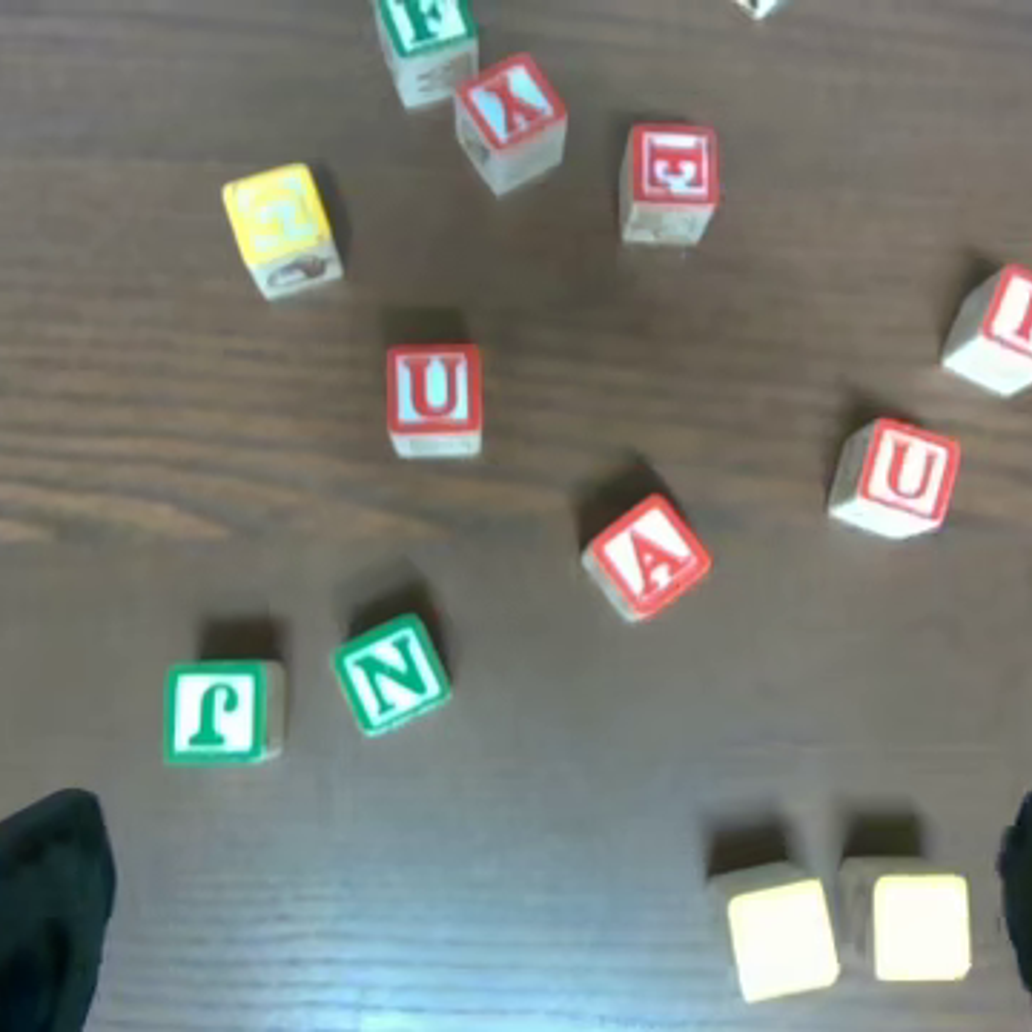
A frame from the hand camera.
will need to grip the block at (649, 554), how wide is it

around 3.4 cm

What's the distance from my viewpoint to the block at (649, 554)?

around 30.1 cm

